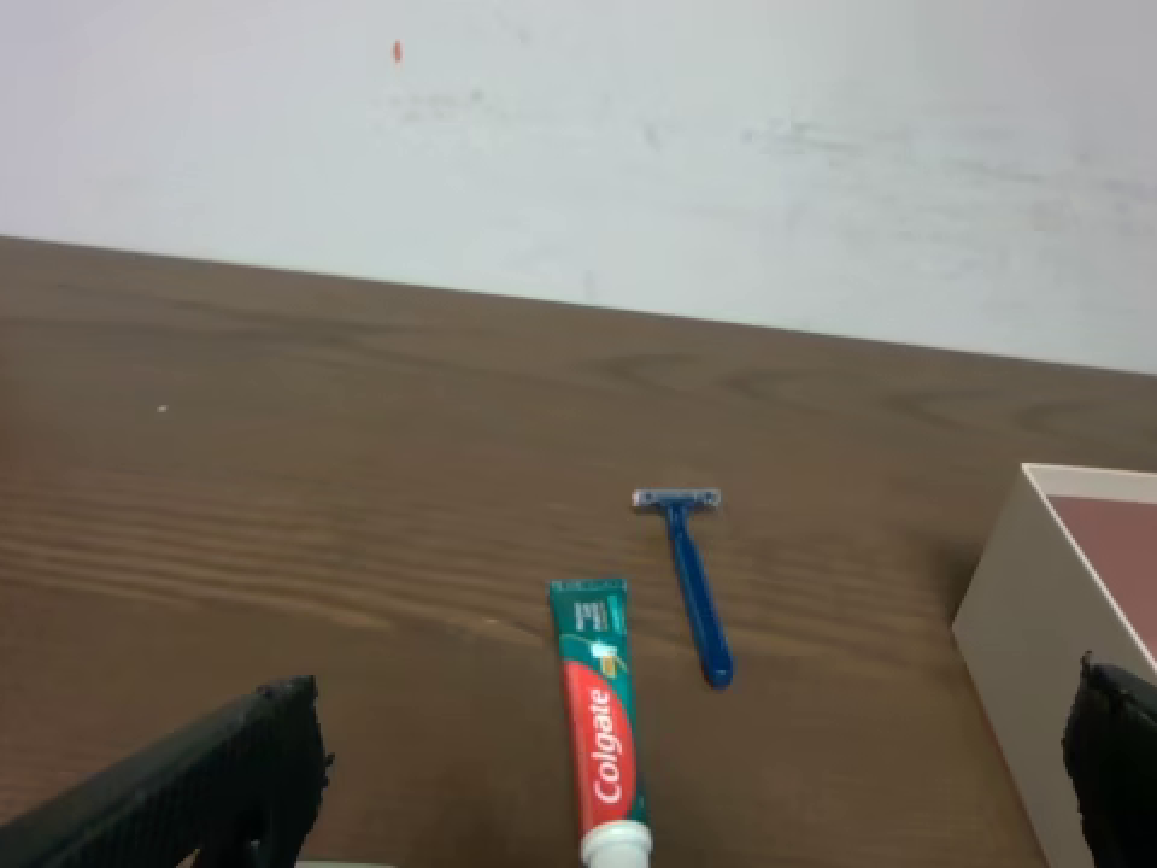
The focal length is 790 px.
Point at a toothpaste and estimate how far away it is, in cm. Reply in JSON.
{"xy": [586, 601], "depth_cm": 32.6}
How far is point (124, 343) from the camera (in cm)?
48.5
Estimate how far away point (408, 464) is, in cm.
41.3
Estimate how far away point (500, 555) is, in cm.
36.3
